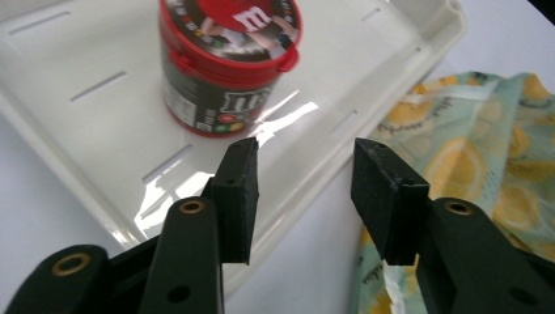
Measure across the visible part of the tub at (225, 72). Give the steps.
True size ≈ 6.2 cm
Edge pixels: (162, 68), (291, 68)
Apparent size = 291 - 162 = 129 px
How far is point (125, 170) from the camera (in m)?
0.160
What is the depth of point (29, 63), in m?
0.165
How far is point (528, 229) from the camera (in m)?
0.208
